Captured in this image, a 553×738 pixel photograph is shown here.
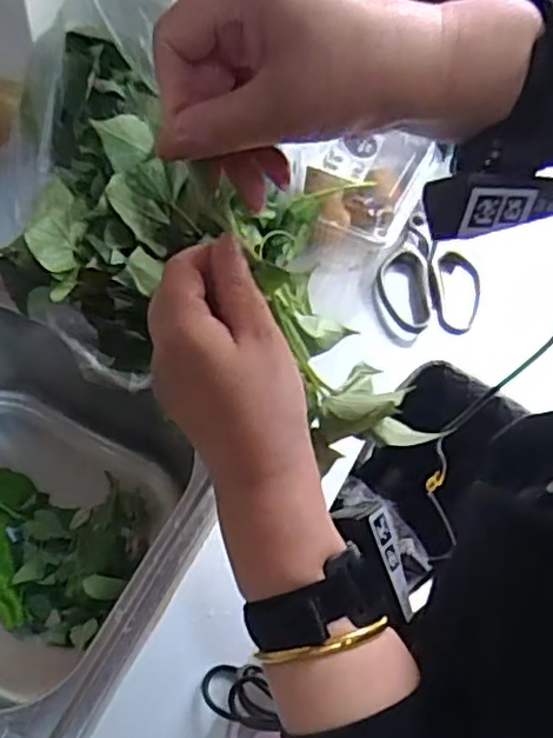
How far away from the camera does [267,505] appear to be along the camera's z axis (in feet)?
1.011

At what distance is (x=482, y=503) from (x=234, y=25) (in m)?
0.233

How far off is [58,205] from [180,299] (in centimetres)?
25.9

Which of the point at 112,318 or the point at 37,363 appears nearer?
the point at 112,318

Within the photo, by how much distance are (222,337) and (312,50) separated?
119 mm

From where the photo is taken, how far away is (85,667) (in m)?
0.456

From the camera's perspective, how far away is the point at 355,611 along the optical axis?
30.3cm

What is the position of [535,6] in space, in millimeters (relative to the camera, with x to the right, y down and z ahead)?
(102, -142, 340)

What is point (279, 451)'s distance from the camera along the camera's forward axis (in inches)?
12.49

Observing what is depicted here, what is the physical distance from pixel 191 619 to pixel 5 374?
35.3 centimetres

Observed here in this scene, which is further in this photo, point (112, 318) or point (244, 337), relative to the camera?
point (112, 318)

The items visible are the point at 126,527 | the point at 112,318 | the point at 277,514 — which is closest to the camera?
the point at 277,514

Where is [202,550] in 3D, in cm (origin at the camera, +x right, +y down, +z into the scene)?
(-5.7, 14.2, 50.5)

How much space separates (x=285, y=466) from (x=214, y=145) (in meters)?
0.149

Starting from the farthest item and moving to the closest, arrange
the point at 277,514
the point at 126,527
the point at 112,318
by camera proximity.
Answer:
the point at 126,527
the point at 112,318
the point at 277,514

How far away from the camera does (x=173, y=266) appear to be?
358mm

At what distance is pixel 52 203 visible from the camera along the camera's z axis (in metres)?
0.545

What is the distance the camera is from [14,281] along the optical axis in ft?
1.848

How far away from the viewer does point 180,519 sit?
20.84 inches

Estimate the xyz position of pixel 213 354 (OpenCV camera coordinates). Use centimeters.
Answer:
(-3.1, -0.4, 32.3)

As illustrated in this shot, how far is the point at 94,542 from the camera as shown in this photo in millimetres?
667

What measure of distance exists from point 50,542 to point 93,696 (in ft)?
0.811
